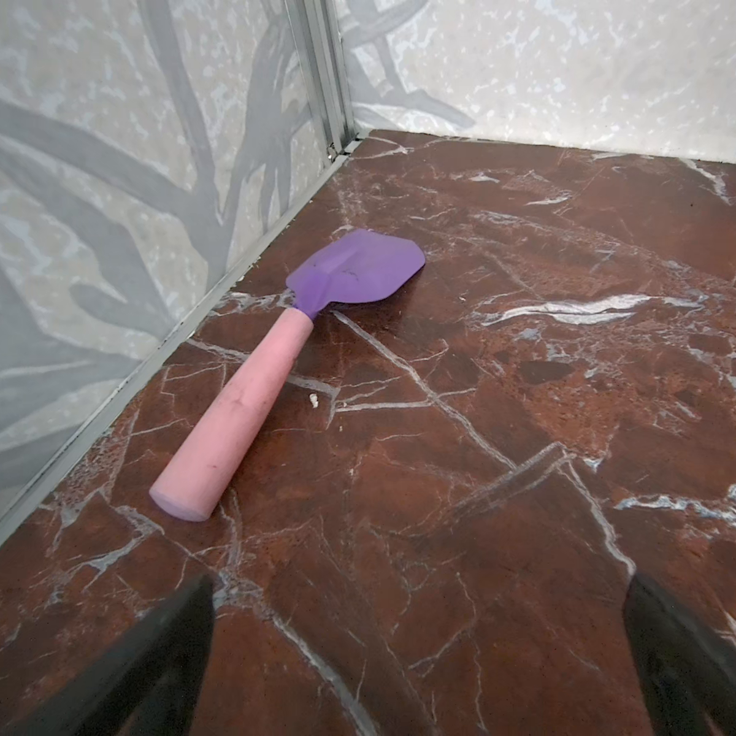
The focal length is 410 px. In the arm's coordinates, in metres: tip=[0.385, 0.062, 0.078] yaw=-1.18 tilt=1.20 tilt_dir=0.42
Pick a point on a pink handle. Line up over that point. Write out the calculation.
Pink handle: at (277, 356)
Where the gripper would land: (429, 660)
Offset right in the image: about -0.069 m
Offset up in the image: about 0.113 m
Image right, in the arm's axes = (cos(yaw), sin(yaw)) = (cos(-1.18), sin(-1.18)) = (0.381, -0.925)
Image up, in the arm's axes = (-sin(yaw), cos(yaw)) = (0.925, 0.381)
Move = offset right * image right + offset up * image up = -0.069 * (0.381, -0.925) + 0.113 * (0.925, 0.381) = (0.078, 0.107) m
New position = tip + move = (0.385, 0.062) + (0.078, 0.107) = (0.463, 0.169) m
Length of the move = sqrt(0.078^2 + 0.107^2) = 0.132 m
Lined up before moving (within 0.02 m)? 0.132 >= 0.02, so no
